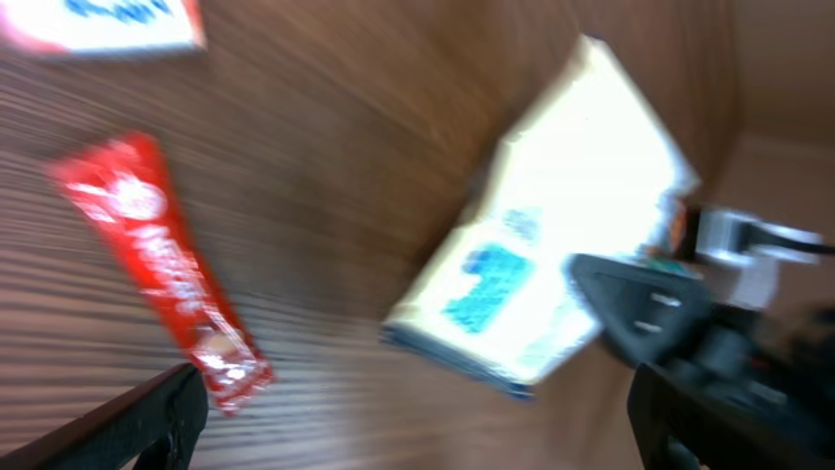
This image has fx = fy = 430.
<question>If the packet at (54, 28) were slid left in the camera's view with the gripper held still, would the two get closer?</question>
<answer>no</answer>
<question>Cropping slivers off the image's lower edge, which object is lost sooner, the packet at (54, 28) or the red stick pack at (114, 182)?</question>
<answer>the red stick pack</answer>
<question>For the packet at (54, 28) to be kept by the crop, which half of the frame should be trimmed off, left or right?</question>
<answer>right</answer>
